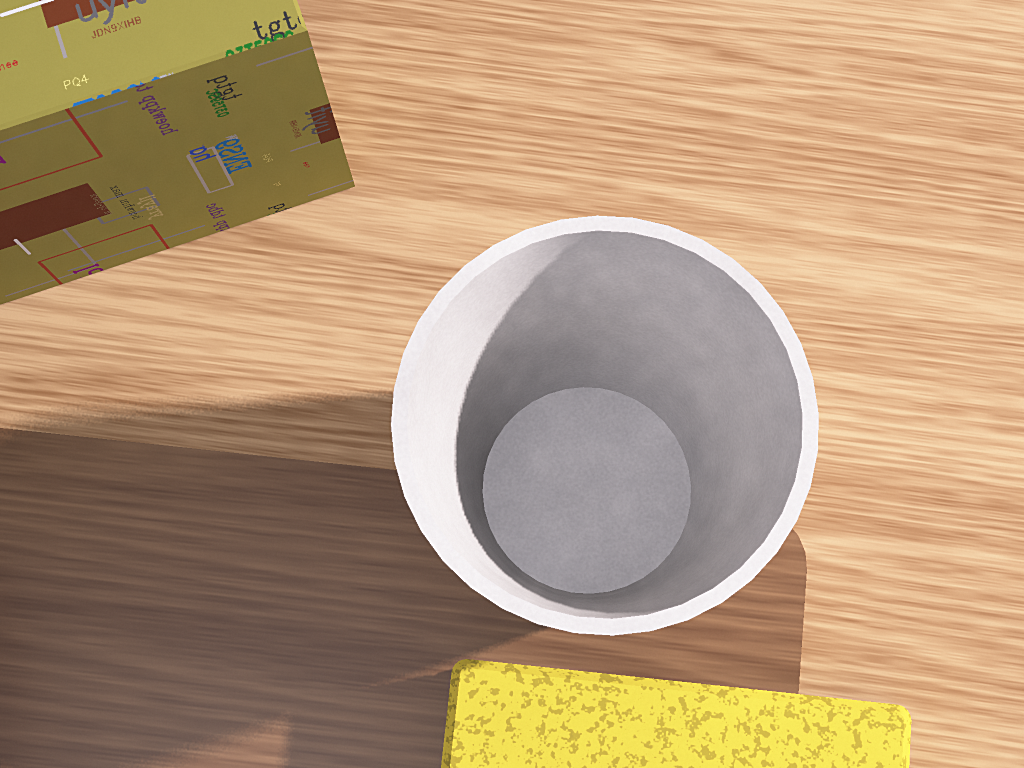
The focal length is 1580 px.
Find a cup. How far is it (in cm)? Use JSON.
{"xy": [605, 425], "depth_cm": 38.5}
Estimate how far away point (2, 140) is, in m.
0.313
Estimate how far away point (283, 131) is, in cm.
35.5
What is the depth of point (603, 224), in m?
0.306
